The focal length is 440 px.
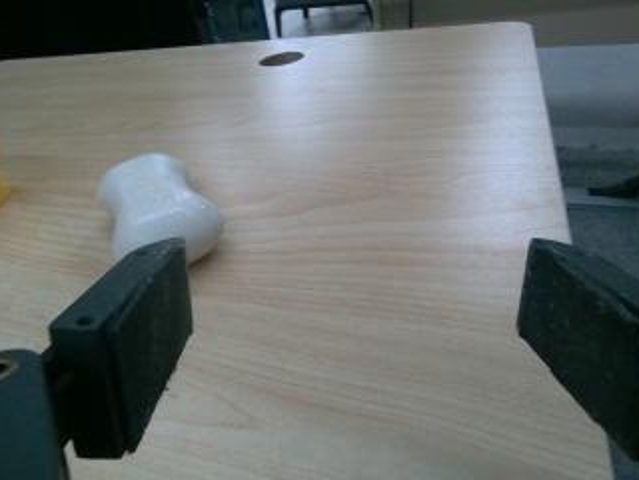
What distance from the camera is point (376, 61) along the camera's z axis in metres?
0.41

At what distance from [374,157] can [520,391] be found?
16.6 centimetres

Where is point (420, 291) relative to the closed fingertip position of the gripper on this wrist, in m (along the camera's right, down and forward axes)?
(0.031, 0.014, 0.062)

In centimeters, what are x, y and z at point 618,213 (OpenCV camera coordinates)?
(83.3, -7.5, 120.0)

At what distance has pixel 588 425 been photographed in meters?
0.12

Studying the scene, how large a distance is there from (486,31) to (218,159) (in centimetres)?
31.7

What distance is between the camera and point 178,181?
22.2 cm

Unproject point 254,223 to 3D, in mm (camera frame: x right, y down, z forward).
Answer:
(-34, -9, 229)

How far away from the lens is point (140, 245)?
0.19m

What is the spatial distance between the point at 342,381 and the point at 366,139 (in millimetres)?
180

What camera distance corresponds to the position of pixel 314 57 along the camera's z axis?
46.2cm

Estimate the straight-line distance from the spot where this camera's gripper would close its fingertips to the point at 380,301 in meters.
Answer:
0.07

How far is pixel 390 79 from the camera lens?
36.9 centimetres

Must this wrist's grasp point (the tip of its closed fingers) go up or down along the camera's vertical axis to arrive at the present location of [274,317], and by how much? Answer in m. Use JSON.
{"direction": "down", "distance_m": 0.025}

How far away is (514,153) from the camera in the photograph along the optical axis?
24.5 centimetres

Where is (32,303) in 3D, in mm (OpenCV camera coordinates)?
(-136, 30, 205)

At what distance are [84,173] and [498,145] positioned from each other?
0.28 meters

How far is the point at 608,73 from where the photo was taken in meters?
1.74

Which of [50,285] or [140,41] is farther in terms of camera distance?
[140,41]

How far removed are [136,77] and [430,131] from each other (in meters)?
0.40

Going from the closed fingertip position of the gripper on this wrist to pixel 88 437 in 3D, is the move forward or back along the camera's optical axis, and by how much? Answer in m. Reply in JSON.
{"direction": "back", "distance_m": 0.047}

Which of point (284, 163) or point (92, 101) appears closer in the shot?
point (284, 163)

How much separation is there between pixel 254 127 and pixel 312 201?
0.12 metres

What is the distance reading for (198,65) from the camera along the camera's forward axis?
1.690ft

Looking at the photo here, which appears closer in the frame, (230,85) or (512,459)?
(512,459)

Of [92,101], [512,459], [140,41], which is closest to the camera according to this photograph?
[512,459]

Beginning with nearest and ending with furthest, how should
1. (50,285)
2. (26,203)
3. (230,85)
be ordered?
(50,285), (26,203), (230,85)
